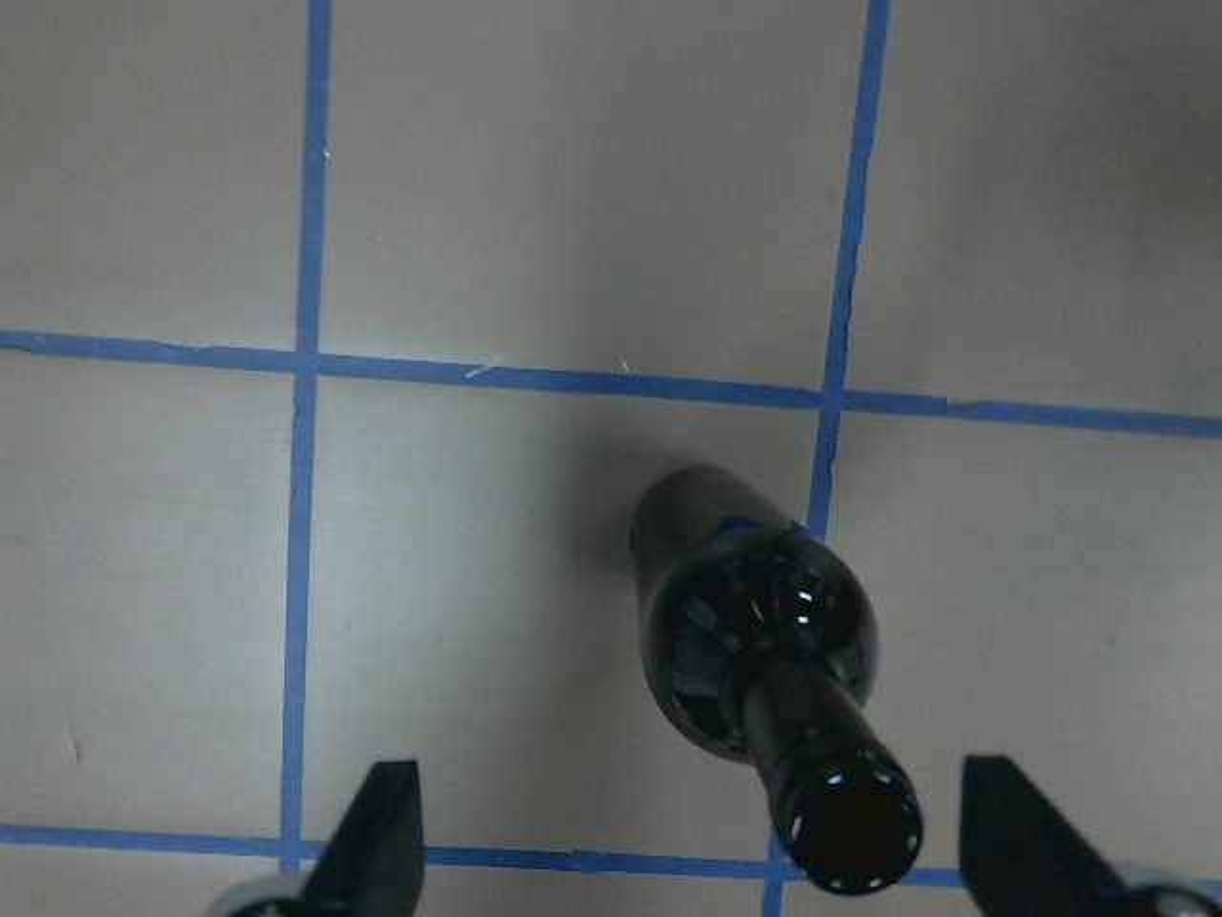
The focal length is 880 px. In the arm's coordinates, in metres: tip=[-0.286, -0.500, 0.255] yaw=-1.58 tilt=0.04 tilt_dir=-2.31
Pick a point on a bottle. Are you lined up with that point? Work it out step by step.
Bottle: pixel (757, 631)
Going straight down, the gripper lands at: (644, 595)
Error right in the image ≈ 0.029 m
Error up in the image ≈ -0.002 m
Image right, in the arm's axes = (cos(yaw), sin(yaw)) = (cos(-1.58), sin(-1.58)) = (-0.009, -1.000)
Image up, in the arm's axes = (-sin(yaw), cos(yaw)) = (1.000, -0.009)
Move = error right × image right + error up × image up = 0.029 × (-0.009, -1.000) + (-0.002) × (1.000, -0.009) = (-0.002, -0.029) m
New position = tip + move = (-0.286, -0.500) + (-0.002, -0.029) = (-0.288, -0.529) m
Distance to move = √((-0.002)² + (-0.029)²) = 0.029 m
Lined up (within 0.02 m)? 0.029 ≥ 0.02, so no
